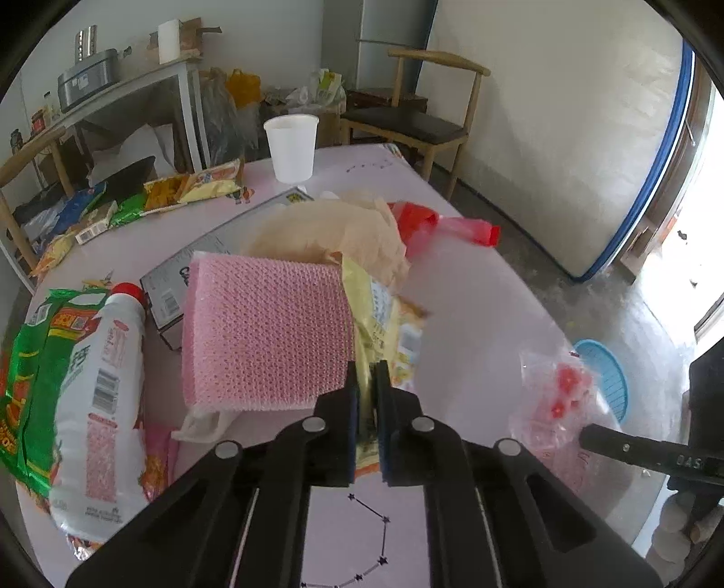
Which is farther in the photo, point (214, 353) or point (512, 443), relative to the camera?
point (214, 353)

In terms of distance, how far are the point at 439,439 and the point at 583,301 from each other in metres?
1.198

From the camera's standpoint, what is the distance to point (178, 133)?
102.3 cm

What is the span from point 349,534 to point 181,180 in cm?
42.6

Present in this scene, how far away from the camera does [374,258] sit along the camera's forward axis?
0.512 ft

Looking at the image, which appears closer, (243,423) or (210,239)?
(243,423)

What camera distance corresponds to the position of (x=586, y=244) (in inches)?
33.22

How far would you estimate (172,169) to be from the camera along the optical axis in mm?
1074

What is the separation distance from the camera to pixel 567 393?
0.166 metres

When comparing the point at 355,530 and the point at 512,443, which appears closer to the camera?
the point at 512,443

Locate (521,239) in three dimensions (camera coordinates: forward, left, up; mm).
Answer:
(1084, -715, 292)

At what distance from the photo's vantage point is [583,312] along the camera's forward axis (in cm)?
84.1

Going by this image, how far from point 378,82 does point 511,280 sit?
1.719 meters

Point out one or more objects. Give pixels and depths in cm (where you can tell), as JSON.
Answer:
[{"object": "wooden chair", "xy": [421, 113], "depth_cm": 90.6}, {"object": "grey box", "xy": [169, 280], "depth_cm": 17.8}, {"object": "red cap", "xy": [129, 291], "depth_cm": 15.9}, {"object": "pink sponge", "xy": [267, 330]}, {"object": "pink table", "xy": [475, 307], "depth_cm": 21.7}, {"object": "white paper cup", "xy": [292, 147], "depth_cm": 28.9}]

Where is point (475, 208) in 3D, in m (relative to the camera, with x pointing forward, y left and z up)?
(1.195, -0.536, 0.455)

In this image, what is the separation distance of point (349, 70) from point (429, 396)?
1.858 m

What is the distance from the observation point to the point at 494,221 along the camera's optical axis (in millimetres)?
1145

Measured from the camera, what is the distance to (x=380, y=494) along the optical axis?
0.419 ft
